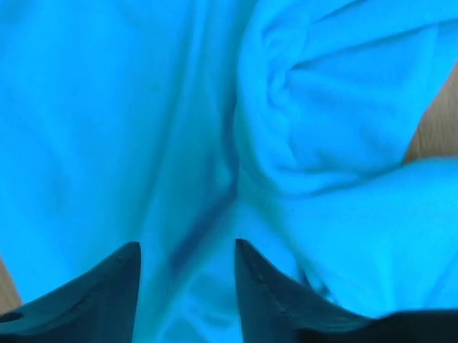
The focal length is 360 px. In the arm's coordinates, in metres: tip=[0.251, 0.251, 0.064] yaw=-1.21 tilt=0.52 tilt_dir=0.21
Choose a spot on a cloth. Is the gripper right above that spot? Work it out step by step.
Cloth: pixel (182, 117)
Where the gripper would land: (183, 222)
Error right in the picture: about 0.001 m
Error up in the picture: about 0.050 m
Picture right, in the arm's axes = (cos(yaw), sin(yaw)) = (cos(-1.21), sin(-1.21)) = (0.353, -0.936)
Picture up, in the arm's axes = (-sin(yaw), cos(yaw)) = (0.936, 0.353)
Move = error right * picture right + error up * picture up = 0.001 * (0.353, -0.936) + 0.050 * (0.936, 0.353) = (0.047, 0.017) m
Goal = tip + move = (0.251, 0.251) + (0.047, 0.017) = (0.298, 0.268) m
Distance to move = sqrt(0.047^2 + 0.017^2) = 0.050 m
Lined up (within 0.02 m)? 0.050 >= 0.02, so no
